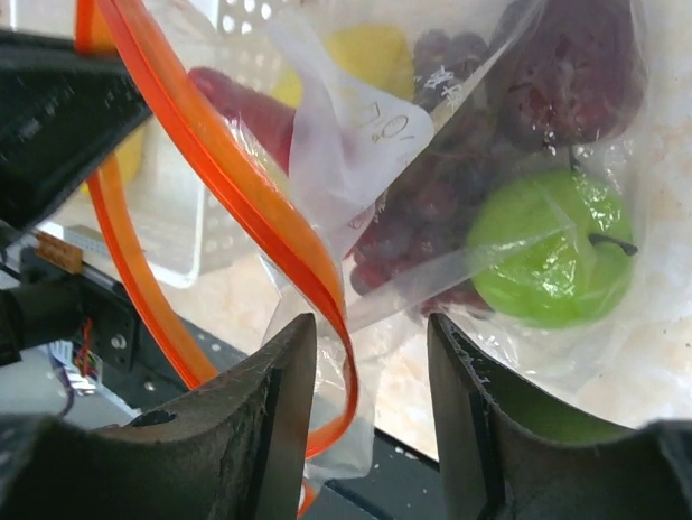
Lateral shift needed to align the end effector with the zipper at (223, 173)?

left 3.5 centimetres

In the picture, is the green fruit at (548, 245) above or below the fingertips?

above

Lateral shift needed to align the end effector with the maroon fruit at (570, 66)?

right 10.3 centimetres

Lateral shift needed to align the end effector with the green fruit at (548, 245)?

right 8.8 centimetres

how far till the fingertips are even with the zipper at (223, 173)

1.0 centimetres

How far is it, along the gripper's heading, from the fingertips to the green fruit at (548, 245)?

8.2 centimetres

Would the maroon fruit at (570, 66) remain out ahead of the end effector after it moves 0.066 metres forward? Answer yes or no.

yes

